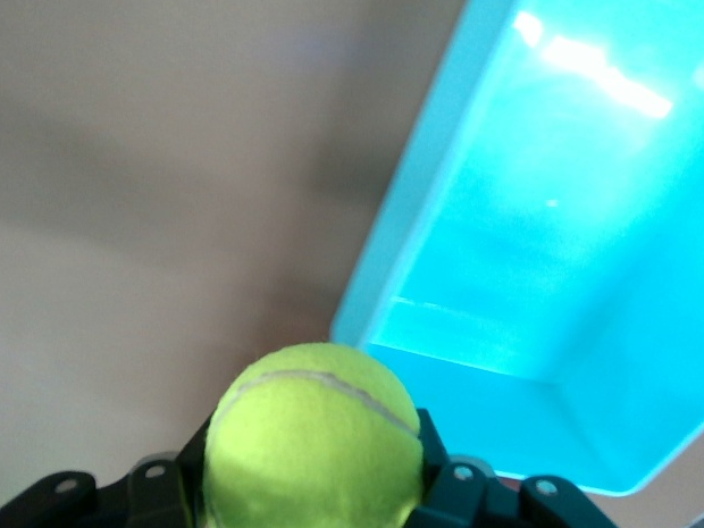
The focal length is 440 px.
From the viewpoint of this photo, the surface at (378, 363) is 14 cm away.
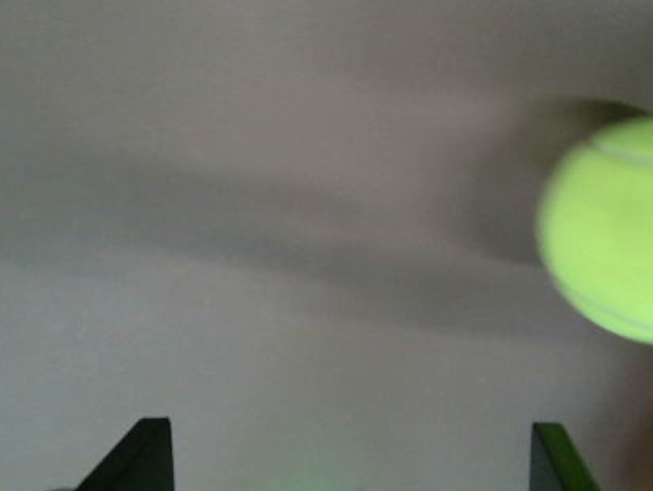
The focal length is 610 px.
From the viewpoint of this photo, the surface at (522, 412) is 24 cm away.
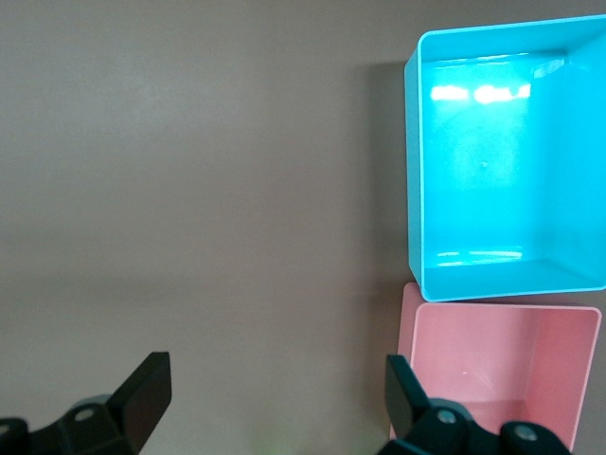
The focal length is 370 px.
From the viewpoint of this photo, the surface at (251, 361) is 55 cm away.
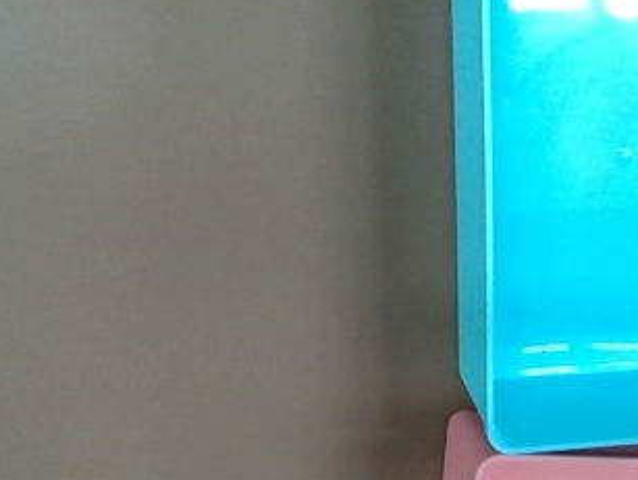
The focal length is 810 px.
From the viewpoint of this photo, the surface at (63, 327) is 49 cm away.
